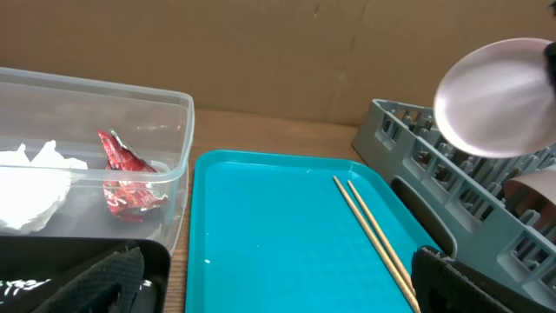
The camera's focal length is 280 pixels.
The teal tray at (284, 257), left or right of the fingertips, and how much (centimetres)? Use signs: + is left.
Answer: -0.7
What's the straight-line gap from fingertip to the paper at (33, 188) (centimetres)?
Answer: 21.4
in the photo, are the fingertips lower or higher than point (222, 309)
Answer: higher
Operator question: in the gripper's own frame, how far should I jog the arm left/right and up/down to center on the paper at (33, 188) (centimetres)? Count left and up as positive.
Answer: (18.2, -4.0)
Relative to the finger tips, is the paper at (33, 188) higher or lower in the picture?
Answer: higher
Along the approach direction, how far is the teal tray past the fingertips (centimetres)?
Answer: 15.7
